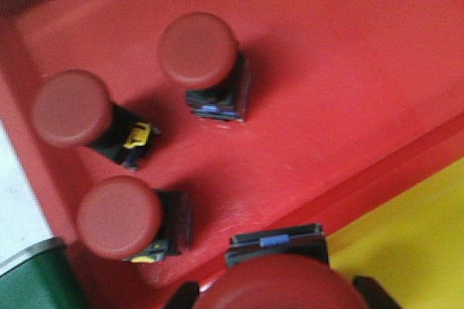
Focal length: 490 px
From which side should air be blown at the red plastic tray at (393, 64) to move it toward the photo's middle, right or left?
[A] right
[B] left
A
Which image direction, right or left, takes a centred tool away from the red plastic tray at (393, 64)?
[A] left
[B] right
A
